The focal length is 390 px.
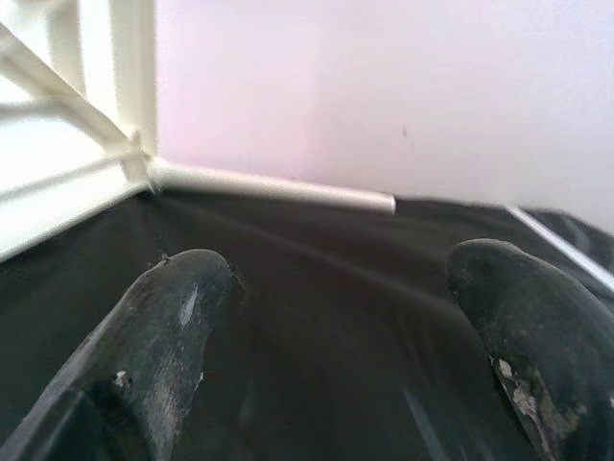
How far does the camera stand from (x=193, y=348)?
0.074 meters

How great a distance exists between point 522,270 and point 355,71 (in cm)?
58.7

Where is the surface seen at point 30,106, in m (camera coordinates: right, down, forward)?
(-0.244, -0.102, 0.334)

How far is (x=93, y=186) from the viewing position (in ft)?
1.416

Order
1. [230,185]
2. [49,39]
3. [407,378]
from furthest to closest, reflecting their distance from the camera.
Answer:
1. [230,185]
2. [49,39]
3. [407,378]

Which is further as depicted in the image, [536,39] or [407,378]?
[536,39]

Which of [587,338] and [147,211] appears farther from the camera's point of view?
[147,211]

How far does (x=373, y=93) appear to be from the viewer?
2.025 feet

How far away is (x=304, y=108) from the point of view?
2.068ft

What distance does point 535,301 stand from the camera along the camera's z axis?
70 millimetres

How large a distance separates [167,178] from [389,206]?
32.5 cm

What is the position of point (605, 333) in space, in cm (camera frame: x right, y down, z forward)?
(4.7, 1.8, 6.0)

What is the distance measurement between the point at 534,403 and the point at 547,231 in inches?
23.58

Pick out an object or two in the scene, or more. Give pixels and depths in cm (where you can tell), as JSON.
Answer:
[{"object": "wall", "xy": [385, 85]}, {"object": "thin rod", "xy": [277, 184], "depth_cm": 56.8}]

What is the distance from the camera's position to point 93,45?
1.339ft

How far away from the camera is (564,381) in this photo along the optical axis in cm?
6.0

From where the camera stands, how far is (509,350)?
7.2cm
